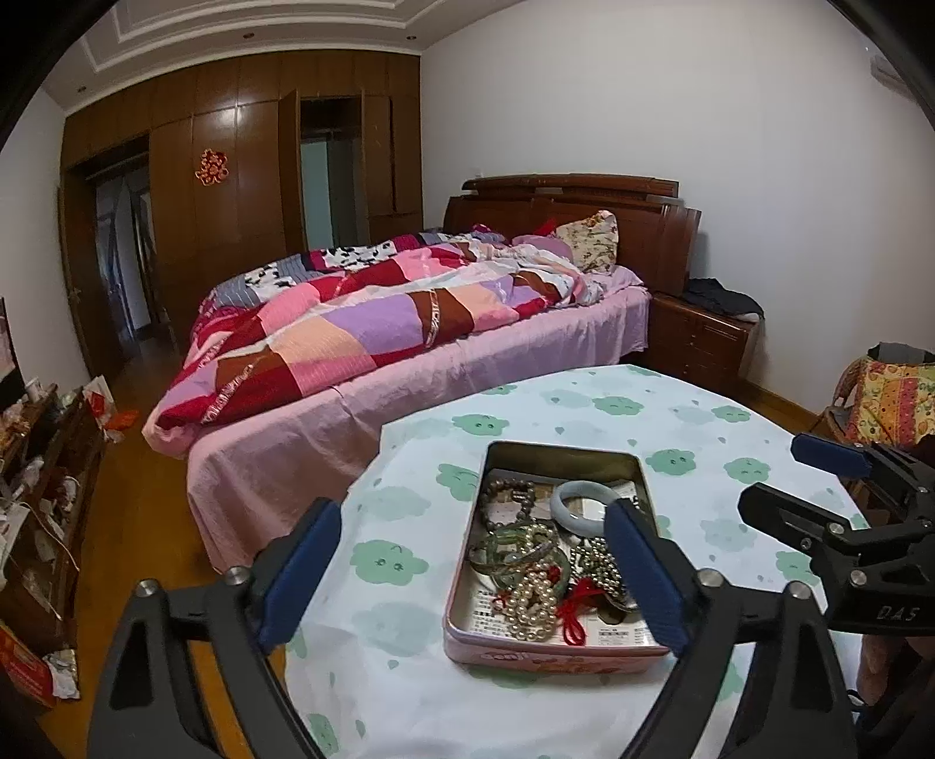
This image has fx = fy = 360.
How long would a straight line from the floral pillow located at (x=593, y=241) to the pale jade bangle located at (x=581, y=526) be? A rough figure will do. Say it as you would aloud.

One hundred seventy-five centimetres

